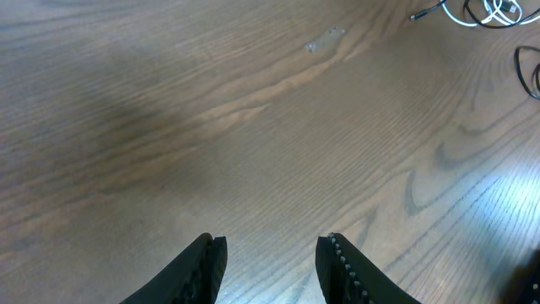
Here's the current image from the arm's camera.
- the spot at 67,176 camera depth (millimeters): 261
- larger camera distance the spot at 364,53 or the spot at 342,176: spot at 364,53
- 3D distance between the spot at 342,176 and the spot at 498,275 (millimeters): 246
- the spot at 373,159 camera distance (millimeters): 360
